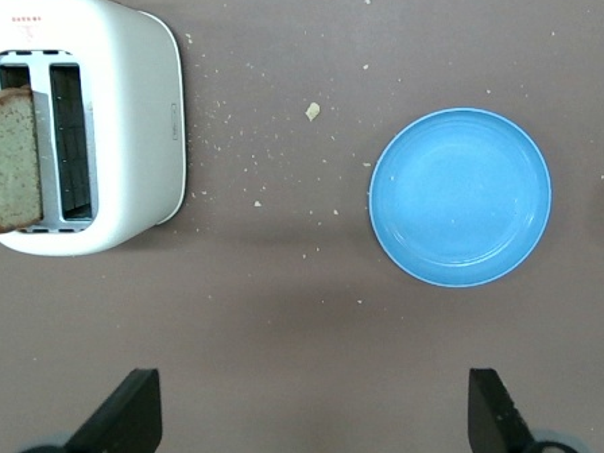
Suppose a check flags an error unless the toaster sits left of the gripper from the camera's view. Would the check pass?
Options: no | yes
yes
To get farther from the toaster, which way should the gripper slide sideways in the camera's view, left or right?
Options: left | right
right
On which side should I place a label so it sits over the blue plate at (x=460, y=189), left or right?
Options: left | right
right
